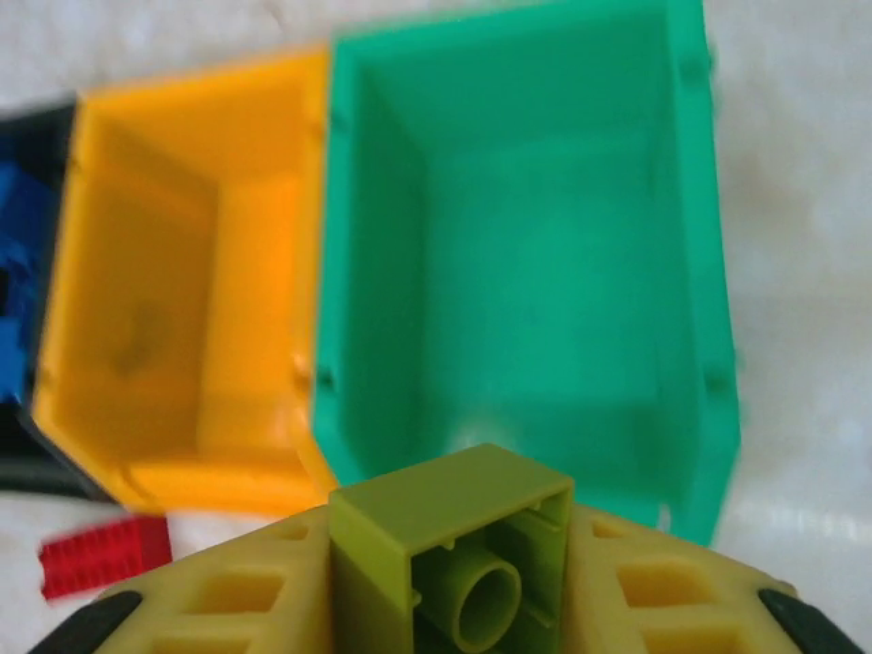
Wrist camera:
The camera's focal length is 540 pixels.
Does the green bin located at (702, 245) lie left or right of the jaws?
right
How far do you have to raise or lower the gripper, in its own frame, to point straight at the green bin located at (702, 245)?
up by 0.031 meters
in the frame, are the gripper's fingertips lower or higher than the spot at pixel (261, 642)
higher
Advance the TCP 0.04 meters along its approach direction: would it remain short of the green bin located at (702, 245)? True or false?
true
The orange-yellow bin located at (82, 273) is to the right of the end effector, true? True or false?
false
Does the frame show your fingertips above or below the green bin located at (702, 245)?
below
